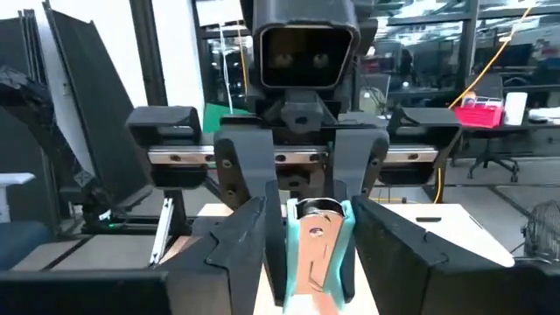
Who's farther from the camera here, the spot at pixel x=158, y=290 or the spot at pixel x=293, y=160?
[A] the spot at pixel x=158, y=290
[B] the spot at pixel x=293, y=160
[B]
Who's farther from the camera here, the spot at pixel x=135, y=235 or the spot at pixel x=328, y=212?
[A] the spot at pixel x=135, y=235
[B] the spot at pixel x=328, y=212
[A]
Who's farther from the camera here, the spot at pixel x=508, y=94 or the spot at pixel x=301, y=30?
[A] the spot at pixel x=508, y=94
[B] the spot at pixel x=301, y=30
[A]
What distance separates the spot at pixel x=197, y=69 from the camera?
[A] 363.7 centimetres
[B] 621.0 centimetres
[A]
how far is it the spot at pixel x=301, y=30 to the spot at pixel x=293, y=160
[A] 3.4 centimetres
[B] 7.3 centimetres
[B]
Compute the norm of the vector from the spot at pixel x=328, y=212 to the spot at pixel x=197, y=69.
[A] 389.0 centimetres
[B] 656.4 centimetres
[A]
